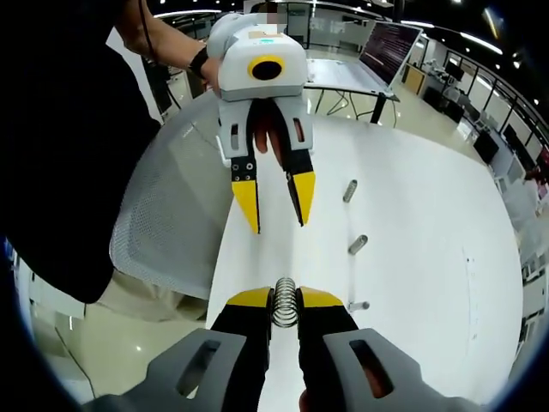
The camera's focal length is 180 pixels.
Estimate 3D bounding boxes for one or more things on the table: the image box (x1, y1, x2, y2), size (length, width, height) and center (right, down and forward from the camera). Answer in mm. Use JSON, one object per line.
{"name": "small metal cylinder", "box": [348, 234, 368, 255], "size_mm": [16, 15, 56], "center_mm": [131, 65, 266]}

